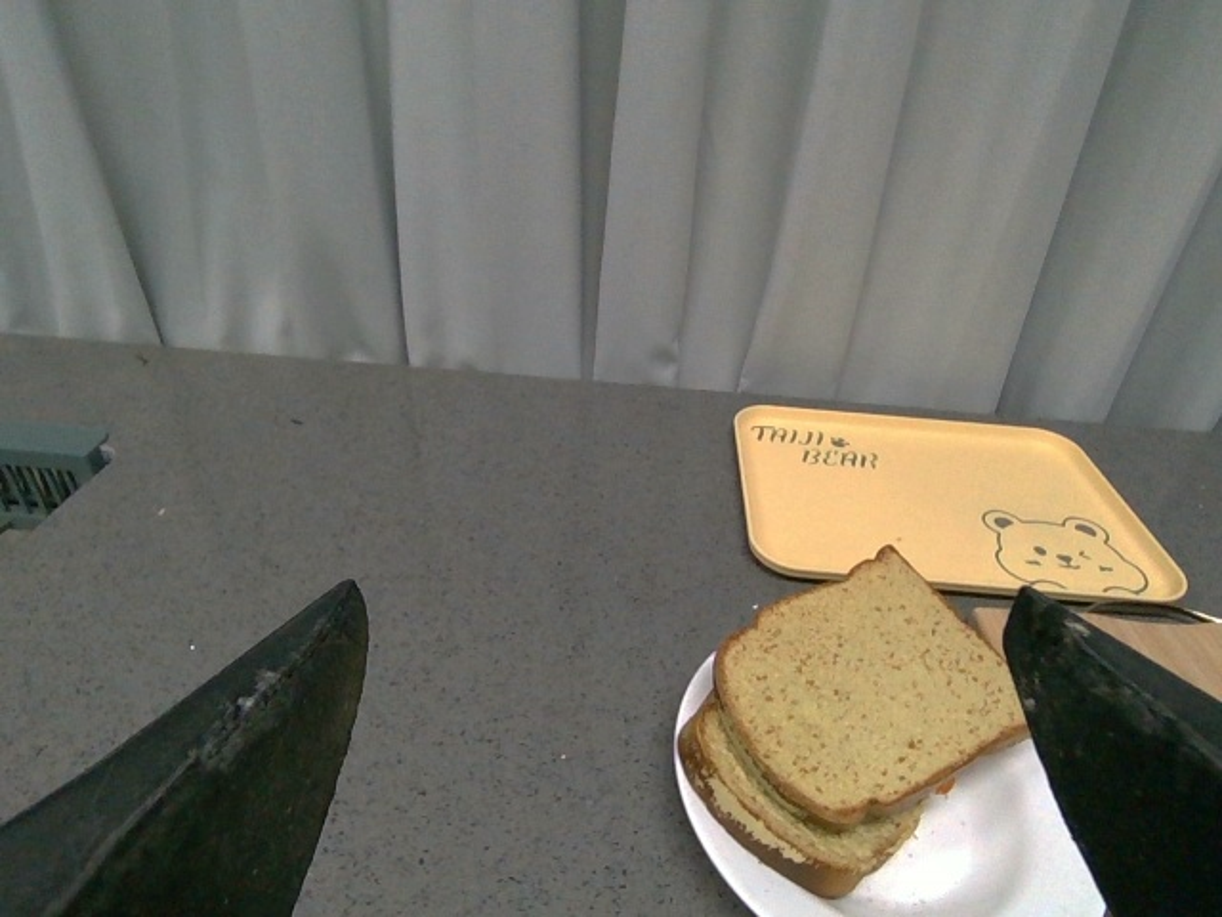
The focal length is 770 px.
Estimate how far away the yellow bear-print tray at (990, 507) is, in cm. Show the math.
True size ≈ 31.5 cm
Edges: (743, 488), (1139, 521)
Size in the image = √((1139 - 743)² + (521 - 488)²) = 397 px
Distance = focal length × true size / size in the image = 770 × 31.5 / 397 = 61.1 cm
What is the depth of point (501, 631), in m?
0.470
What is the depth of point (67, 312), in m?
0.750
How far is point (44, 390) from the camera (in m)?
0.702
